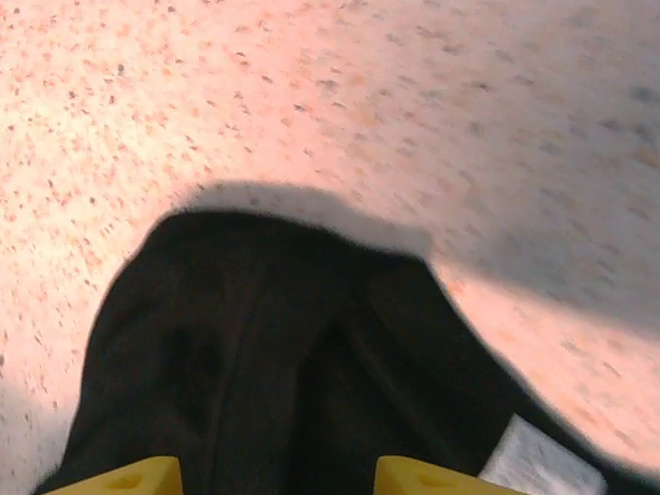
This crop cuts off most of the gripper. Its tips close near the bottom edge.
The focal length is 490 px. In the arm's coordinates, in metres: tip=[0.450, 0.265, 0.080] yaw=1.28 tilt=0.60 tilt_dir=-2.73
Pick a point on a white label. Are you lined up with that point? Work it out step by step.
White label: at (542, 463)
Where the gripper would land if lowered straight down: (360, 408)
Error right in the image: about 0.050 m
Error up in the image: about -0.011 m
Image right, in the arm's axes = (cos(yaw), sin(yaw)) = (cos(1.28), sin(1.28)) = (0.287, 0.958)
Image up, in the arm's axes = (-sin(yaw), cos(yaw)) = (-0.958, 0.287)
Move = error right * image right + error up * image up = 0.050 * (0.287, 0.958) + (-0.011) * (-0.958, 0.287) = (0.025, 0.045) m
New position = tip + move = (0.450, 0.265) + (0.025, 0.045) = (0.475, 0.310) m
Length of the move = sqrt(0.025^2 + 0.045^2) = 0.051 m
Lined up (within 0.02 m)? 0.051 >= 0.02, so no
